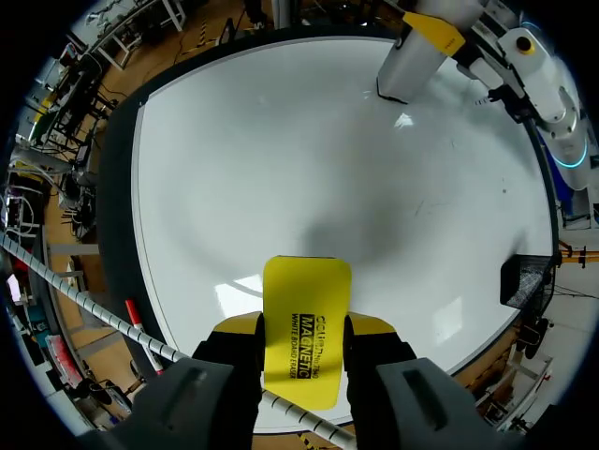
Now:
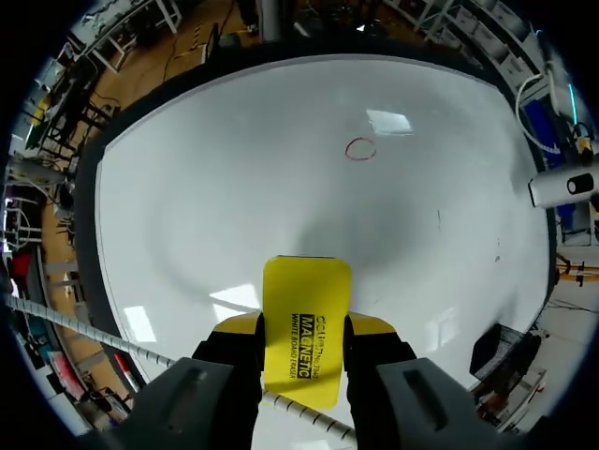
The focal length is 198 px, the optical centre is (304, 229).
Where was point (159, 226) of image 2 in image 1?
[220, 138]
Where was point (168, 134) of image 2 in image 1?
[229, 76]
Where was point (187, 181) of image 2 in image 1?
[253, 103]
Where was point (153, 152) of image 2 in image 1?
[213, 88]
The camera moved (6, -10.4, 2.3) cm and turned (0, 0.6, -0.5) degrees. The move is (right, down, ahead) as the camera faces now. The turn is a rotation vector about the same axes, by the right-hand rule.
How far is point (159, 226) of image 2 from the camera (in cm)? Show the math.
Same point in image 1: (220, 138)
Lens distortion: too large to triangulate
Estimated depth ~ 17.5 cm
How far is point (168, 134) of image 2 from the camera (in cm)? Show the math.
Same point in image 1: (229, 76)
Lens distortion: too large to triangulate
Estimated depth ~ 18.1 cm
